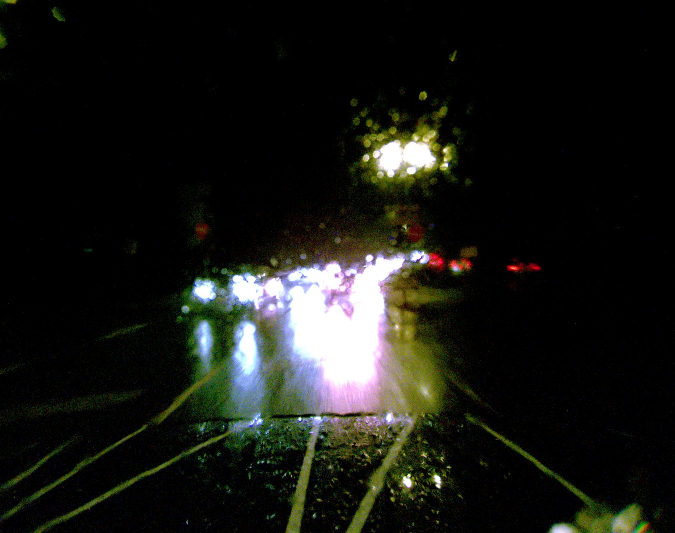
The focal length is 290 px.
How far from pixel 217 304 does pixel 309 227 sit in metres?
49.4

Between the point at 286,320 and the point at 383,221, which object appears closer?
the point at 286,320

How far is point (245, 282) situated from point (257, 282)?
106cm

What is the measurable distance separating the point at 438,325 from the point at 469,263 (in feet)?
86.2

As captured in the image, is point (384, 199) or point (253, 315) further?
point (384, 199)

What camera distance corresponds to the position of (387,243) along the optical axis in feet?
44.0

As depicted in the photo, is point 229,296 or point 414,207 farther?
point 414,207

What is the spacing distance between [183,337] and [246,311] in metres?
2.57

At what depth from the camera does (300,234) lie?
55.0m

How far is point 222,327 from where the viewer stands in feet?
28.8

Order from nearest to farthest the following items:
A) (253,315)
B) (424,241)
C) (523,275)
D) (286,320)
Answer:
1. (286,320)
2. (253,315)
3. (424,241)
4. (523,275)

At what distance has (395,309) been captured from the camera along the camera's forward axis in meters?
10.2

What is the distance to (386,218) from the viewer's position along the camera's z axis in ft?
43.9

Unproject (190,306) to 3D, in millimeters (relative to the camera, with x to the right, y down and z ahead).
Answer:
(-5839, 1563, 11104)

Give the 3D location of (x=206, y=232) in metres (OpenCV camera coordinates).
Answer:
(-6.41, -1.68, 13.72)

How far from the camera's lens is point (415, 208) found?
13.3m

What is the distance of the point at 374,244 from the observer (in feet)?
44.4

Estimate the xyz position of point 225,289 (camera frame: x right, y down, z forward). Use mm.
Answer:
(-3582, 738, 8993)

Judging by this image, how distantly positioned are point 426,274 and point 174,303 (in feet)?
35.5

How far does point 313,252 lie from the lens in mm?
58306

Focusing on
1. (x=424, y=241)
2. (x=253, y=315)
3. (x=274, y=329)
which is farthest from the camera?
(x=424, y=241)

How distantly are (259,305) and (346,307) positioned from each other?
15.4ft

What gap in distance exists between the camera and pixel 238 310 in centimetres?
903
